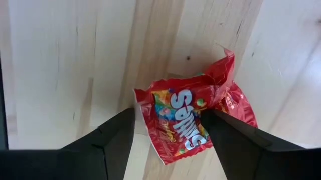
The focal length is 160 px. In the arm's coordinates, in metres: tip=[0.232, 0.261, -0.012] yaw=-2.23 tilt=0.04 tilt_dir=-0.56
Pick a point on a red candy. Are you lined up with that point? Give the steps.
Red candy: at (185, 120)
Spot straight below the gripper: (175, 117)
Gap right in the picture ≈ 0.004 m
Gap up in the picture ≈ 0.006 m
Picture right, in the arm's axes = (cos(yaw), sin(yaw)) = (cos(-2.23), sin(-2.23)) = (-0.612, -0.790)
Picture up, in the arm's axes = (-sin(yaw), cos(yaw)) = (0.790, -0.612)
Move = gap right × picture right + gap up × picture up = 0.004 × (-0.612, -0.790) + 0.006 × (0.790, -0.612) = (0.002, -0.007) m
New position = tip + move = (0.232, 0.261) + (0.002, -0.007) = (0.234, 0.254) m
Distance to move = √(0.002² + (-0.007)²) = 0.007 m
Lined up (within 0.02 m)? 0.007 < 0.02, so yes
